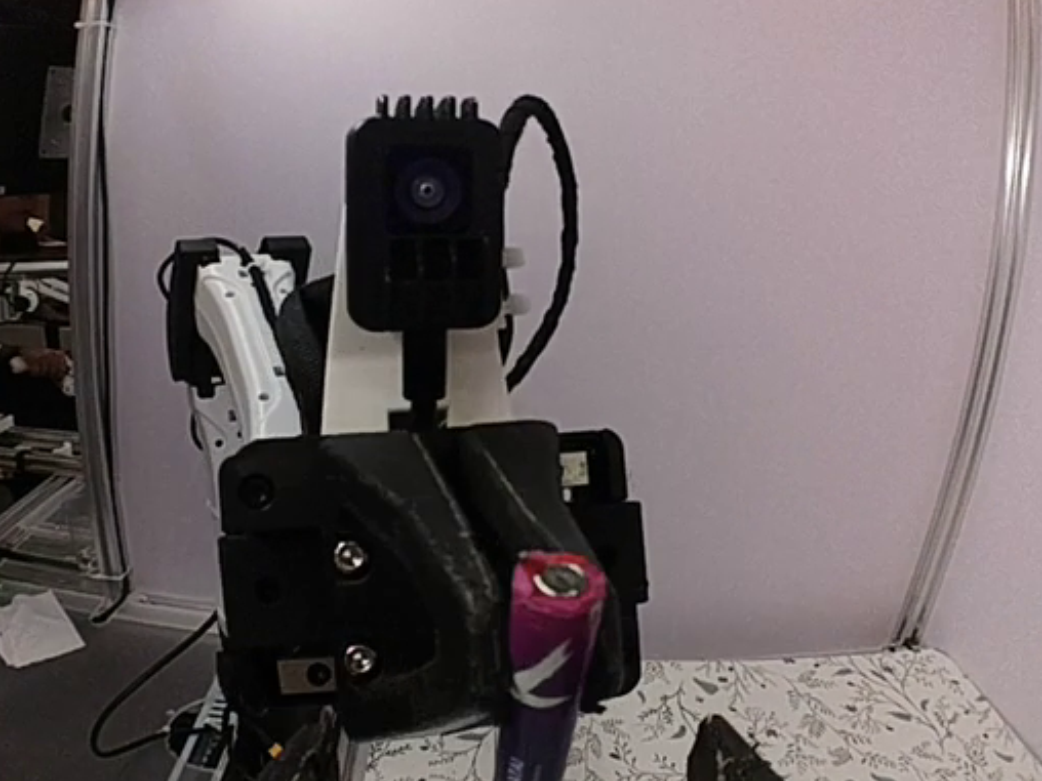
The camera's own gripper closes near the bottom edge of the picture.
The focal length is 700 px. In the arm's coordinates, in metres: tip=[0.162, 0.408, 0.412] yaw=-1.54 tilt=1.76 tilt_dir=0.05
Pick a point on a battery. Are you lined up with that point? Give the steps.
Battery: at (546, 697)
Where the gripper would land, going straight down: (509, 752)
Error right in the image ≈ 0.003 m
Error up in the image ≈ -0.014 m (measured parallel to the ground, though from here the point appears above the landing spot)
Image right, in the arm's axes = (cos(yaw), sin(yaw)) = (cos(-1.54), sin(-1.54)) = (0.031, -1.000)
Image up, in the arm's axes = (-sin(yaw), cos(yaw)) = (1.000, 0.031)
Move = error right × image right + error up × image up = 0.003 × (0.031, -1.000) + (-0.014) × (1.000, 0.031) = (-0.014, -0.003) m
New position = tip + move = (0.162, 0.408) + (-0.014, -0.003) = (0.148, 0.405) m
Distance to move = √((-0.014)² + (-0.003)²) = 0.014 m
Lined up (within 0.02 m)? 0.014 < 0.02, so yes
